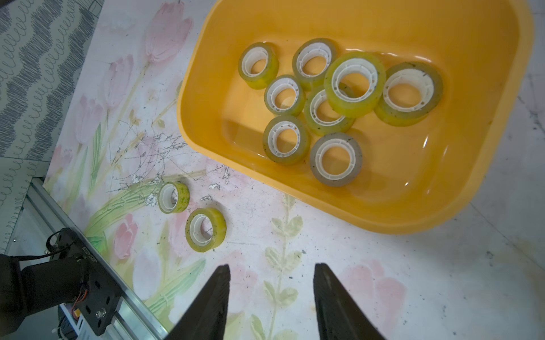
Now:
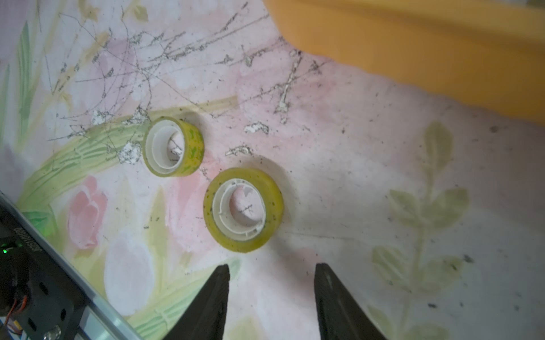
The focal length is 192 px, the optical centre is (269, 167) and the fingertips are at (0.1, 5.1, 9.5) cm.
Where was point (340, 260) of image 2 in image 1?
[251, 256]
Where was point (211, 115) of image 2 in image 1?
[193, 179]
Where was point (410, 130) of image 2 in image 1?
[278, 188]
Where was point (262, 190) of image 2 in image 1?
[211, 219]
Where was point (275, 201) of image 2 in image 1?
[218, 225]
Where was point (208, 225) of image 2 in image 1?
[187, 239]
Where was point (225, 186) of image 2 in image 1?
[196, 218]
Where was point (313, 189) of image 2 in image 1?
[239, 218]
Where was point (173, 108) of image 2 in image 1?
[175, 175]
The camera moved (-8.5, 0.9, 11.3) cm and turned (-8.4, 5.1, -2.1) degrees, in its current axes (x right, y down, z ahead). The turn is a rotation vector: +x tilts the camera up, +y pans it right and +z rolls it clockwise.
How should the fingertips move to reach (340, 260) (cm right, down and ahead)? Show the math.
Match in image 1: (251, 256)
Lens distortion: small
Without the rotation = (251, 256) rotated by (8.4, -5.1, 2.1) degrees = (232, 224)
Parallax in x = 232 - 340 = -108 px
Pixels from centre = 232 - 269 = -37 px
Depth = (focal length × move right - pixels from centre × move ahead) / parallax = (192 × (-8.5) - (-37) × 11.3) / (-108) = (-1632 - (-418.1)) / (-108) = -1213.9 / (-108) = 11.2 cm
Right of the camera ≈ 4.2 cm
Down from the camera ≈ 5.1 cm
Offset = (right, down, depth) - fingertips = (4.2, 5.1, 11.2) - (0.1, 5.1, 9.5) = (4.1, 0.0, 1.7) cm
Between the fingers? no
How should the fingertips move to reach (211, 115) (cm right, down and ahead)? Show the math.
Match in image 1: (193, 179)
Lens distortion: small
Without the rotation = (193, 179) rotated by (8.4, -5.1, 2.1) degrees = (172, 147)
Parallax in x = 172 - 211 = -39 px
Pixels from centre = 172 - 269 = -97 px
Depth = (focal length × move right - pixels from centre × move ahead) / parallax = (192 × (-8.5) - (-97) × 11.3) / (-39) = (-1632 - (-1096.1)) / (-39) = -535.9 / (-39) = 13.7 cm
Right of the camera ≈ -4.1 cm
Down from the camera ≈ -3.4 cm
Offset = (right, down, depth) - fingertips = (-4.1, -3.4, 13.7) - (0.1, 5.1, 9.5) = (-4.2, -8.5, 4.2) cm
Between the fingers? no
